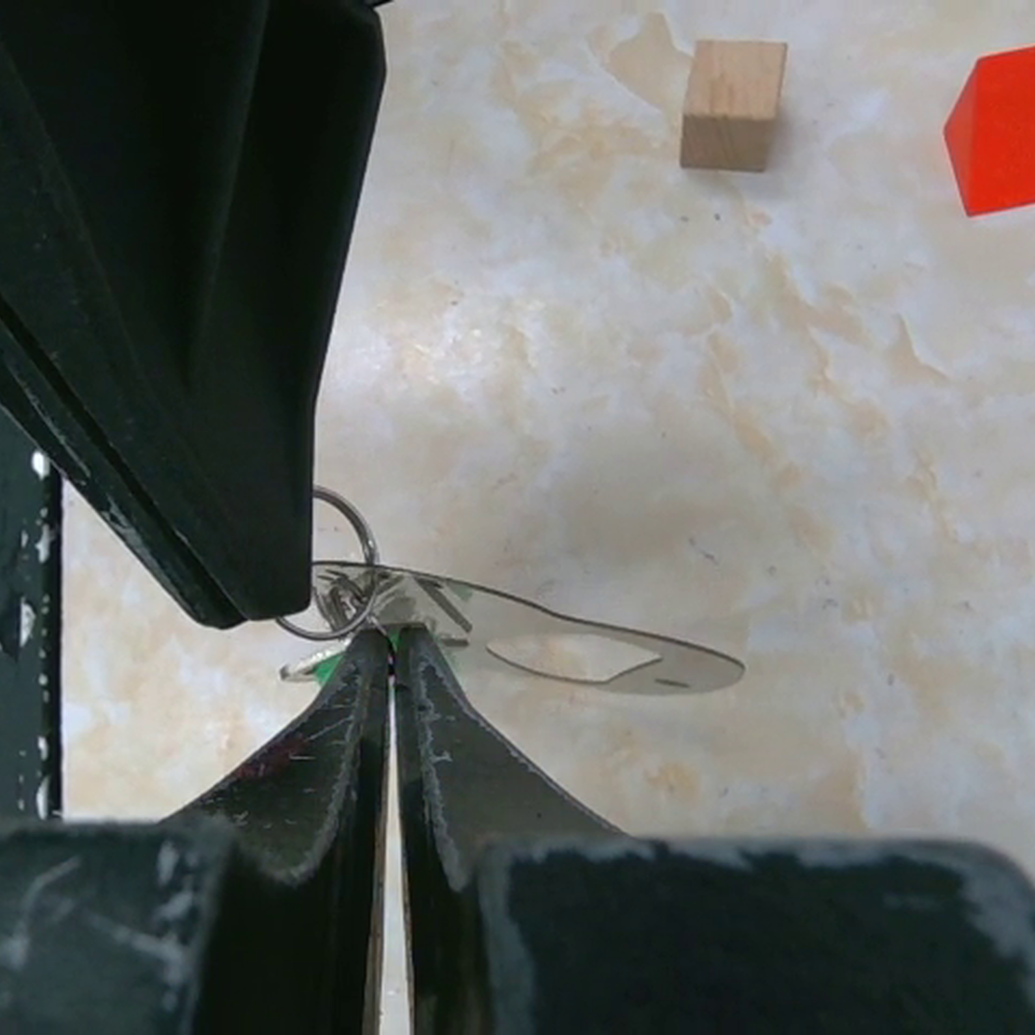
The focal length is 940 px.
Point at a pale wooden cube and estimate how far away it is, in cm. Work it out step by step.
Location: (734, 80)
Opposite edges: (687, 99), (777, 110)
Apparent size = sqrt((777 - 687)^2 + (110 - 99)^2) = 91 px
Real size ≈ 2.9 cm
Distance from the camera = focal length * real size / apparent size = 940 * 2.9 / 91 = 30.0 cm
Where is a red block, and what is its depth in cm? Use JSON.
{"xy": [1001, 123], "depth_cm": 29.4}
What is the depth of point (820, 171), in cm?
32.4
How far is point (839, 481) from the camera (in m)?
0.297
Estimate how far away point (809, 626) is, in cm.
28.9
